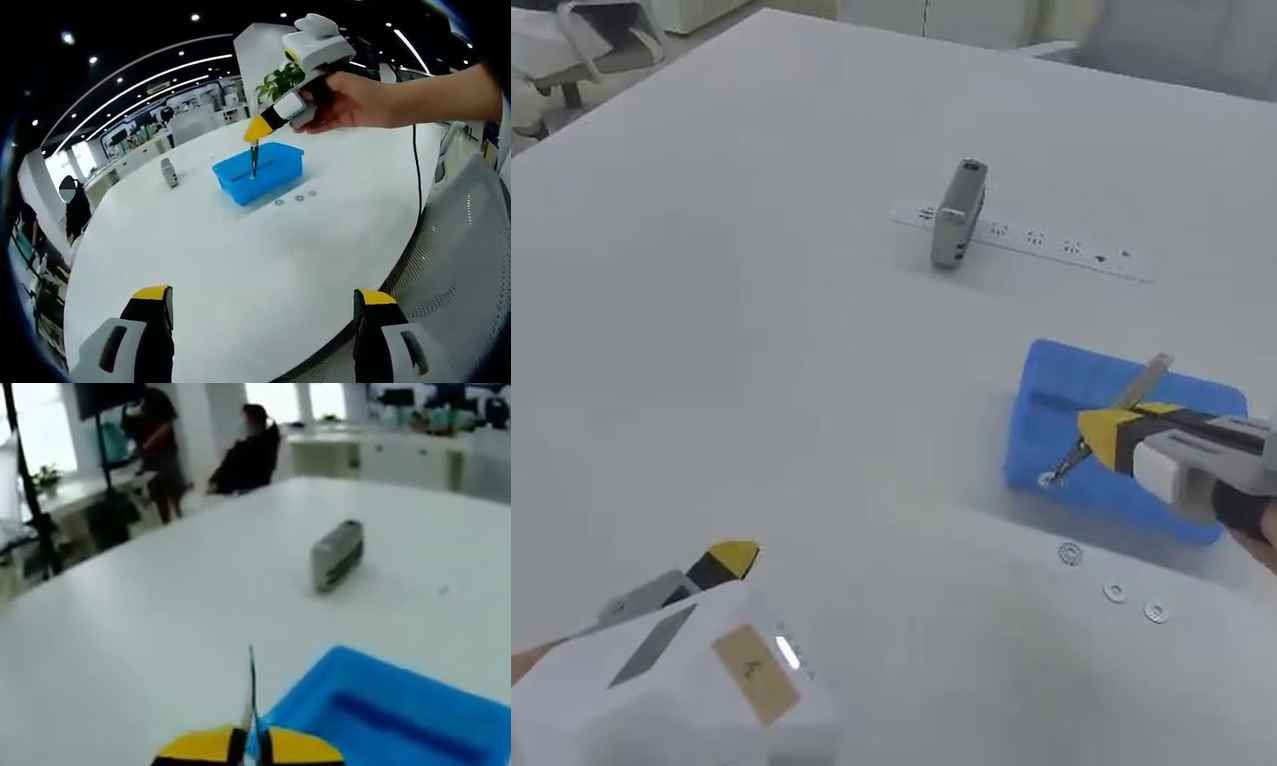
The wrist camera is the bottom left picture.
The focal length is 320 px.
1. Of the spot at pixel <196, 674> and the spot at pixel <260, 501>, which is a longer way from the camera?
spot at pixel <260, 501>
2. the container located at <401, 745> further than 50 cm from cam
(yes/no)
no
3. Need depth of the spot at pixel <186, 410> from the camera. Give it in centimetres.
338.4
4. Which object, the spot at pixel <385, 487> or the spot at pixel <23, 529>, has more distance to the camera?
spot at pixel <385, 487>
5. Does the camera see the spot at pixel <386, 410> from a shorter distance than the spot at pixel <453, 475>? (yes/no)
no
